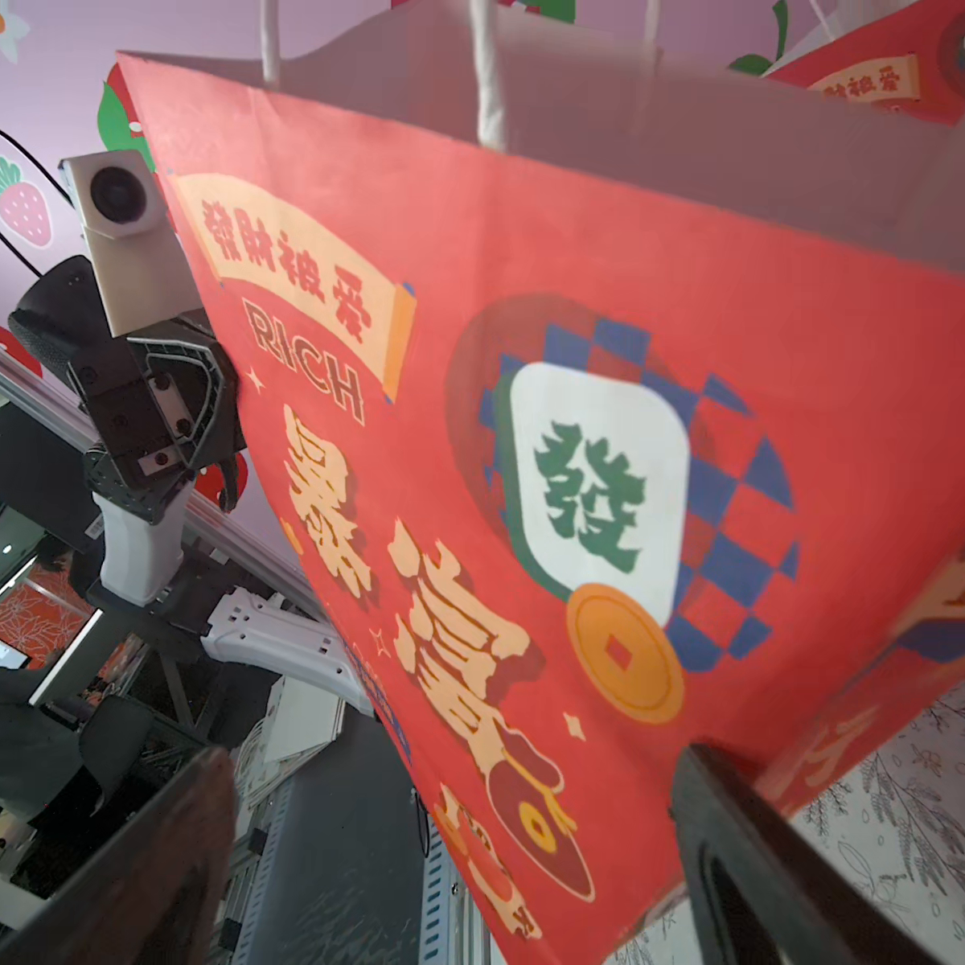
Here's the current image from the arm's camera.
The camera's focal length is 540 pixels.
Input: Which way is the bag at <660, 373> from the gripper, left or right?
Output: right
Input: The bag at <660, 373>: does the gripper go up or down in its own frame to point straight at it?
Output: up
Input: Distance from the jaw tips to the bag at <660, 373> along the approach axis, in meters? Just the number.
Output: 0.008
